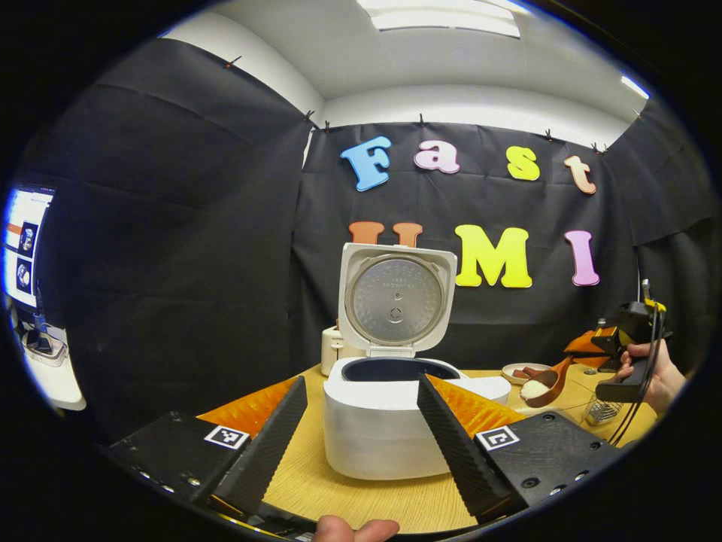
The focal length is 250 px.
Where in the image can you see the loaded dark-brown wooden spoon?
(548, 383)

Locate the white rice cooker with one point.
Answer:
[388, 433]

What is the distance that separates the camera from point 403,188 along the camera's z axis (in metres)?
1.01

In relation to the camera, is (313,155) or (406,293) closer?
(406,293)

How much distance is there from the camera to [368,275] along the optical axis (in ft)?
1.44

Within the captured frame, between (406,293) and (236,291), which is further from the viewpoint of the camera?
(236,291)

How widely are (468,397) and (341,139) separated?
1346 millimetres

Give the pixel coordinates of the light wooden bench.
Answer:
(350,500)

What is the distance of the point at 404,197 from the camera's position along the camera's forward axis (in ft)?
3.29

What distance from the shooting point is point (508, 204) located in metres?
0.86

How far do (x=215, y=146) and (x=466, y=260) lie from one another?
108.3cm

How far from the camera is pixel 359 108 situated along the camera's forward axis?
153.5 centimetres

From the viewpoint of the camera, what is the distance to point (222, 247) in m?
0.75

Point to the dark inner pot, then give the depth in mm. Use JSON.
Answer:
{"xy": [392, 369], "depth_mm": 428}

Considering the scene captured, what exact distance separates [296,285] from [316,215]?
36.3cm

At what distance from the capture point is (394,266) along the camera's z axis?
43.1 cm

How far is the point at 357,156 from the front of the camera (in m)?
1.07

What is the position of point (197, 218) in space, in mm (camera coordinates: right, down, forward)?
(-547, -200, 650)

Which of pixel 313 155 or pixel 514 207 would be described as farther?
pixel 313 155

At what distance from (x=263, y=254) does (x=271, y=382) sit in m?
0.61

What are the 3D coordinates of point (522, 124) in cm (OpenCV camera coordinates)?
(97.2, -103.7, 95.5)
